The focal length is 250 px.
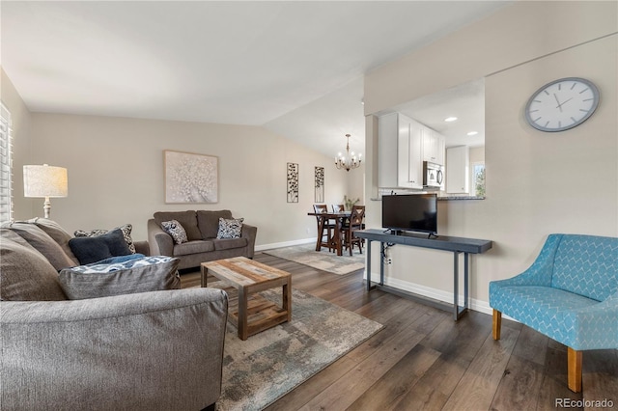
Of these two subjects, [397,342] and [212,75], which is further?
[212,75]

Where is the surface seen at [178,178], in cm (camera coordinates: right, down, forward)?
(-235, -50, 451)

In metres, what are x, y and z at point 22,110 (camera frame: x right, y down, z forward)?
(-3.52, -1.17, 3.08)

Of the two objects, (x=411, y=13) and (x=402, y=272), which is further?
(x=402, y=272)

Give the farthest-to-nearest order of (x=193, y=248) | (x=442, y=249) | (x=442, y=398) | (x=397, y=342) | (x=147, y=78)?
(x=193, y=248)
(x=147, y=78)
(x=442, y=249)
(x=397, y=342)
(x=442, y=398)

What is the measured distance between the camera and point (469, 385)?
1.47 meters

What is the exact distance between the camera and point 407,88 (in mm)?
2906

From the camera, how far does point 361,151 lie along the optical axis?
6.45 meters

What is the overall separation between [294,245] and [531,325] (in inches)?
189

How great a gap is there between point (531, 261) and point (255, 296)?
2607mm

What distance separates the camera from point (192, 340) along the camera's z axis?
1065 millimetres

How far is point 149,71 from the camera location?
2.71m

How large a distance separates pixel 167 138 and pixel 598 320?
5414 millimetres

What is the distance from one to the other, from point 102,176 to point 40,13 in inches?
103

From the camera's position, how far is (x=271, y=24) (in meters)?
2.22

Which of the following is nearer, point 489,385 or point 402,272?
point 489,385

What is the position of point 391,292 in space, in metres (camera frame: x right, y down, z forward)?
(0.96, 1.01, 2.90)

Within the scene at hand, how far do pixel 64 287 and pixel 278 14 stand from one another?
2356 millimetres

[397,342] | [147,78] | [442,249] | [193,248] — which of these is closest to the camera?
[397,342]

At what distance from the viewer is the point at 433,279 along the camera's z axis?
2.76 metres

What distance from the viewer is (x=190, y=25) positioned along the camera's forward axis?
2.11 metres

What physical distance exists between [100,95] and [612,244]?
5.16m

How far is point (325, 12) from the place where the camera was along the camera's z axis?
6.98ft
